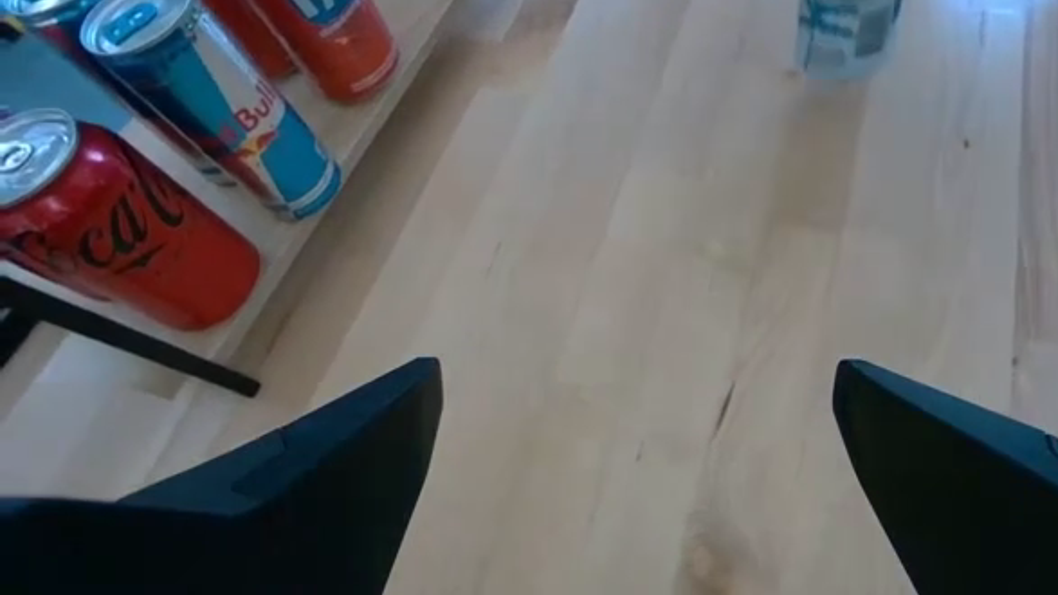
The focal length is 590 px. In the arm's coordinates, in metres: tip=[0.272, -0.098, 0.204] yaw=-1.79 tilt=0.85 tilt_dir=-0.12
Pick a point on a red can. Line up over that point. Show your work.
Red can: at (105, 228)
Spot straight below the gripper: (649, 519)
Gap right in the image ≈ -0.232 m
Gap up in the image ≈ 0.107 m
Image right, in the arm's axes = (cos(yaw), sin(yaw)) = (cos(-1.79), sin(-1.79)) = (-0.217, -0.976)
Image up, in the arm's axes = (-sin(yaw), cos(yaw)) = (0.976, -0.217)
Move = gap right × image right + gap up × image up = -0.232 × (-0.217, -0.976) + 0.107 × (0.976, -0.217) = (0.155, 0.203) m
New position = tip + move = (0.272, -0.098) + (0.155, 0.203) = (0.427, 0.105) m
Length of the move = √(0.155² + 0.203²) = 0.255 m
Lined up to begin with (within 0.02 m)? 0.255 ≥ 0.02, so no
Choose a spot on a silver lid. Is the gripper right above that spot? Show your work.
Silver lid: at (38, 132)
Spot straight below the gripper: (649, 519)
Gap right in the image ≈ -0.252 m
Gap up in the image ≈ 0.139 m
Image right, in the arm's axes = (cos(yaw), sin(yaw)) = (cos(-1.79), sin(-1.79)) = (-0.217, -0.976)
Image up, in the arm's axes = (-sin(yaw), cos(yaw)) = (0.976, -0.217)
Move = gap right × image right + gap up × image up = -0.252 × (-0.217, -0.976) + 0.139 × (0.976, -0.217) = (0.190, 0.216) m
New position = tip + move = (0.272, -0.098) + (0.190, 0.216) = (0.462, 0.118) m
Length of the move = √(0.190² + 0.216²) = 0.288 m
Lined up (within 0.02 m)? 0.288 ≥ 0.02, so no
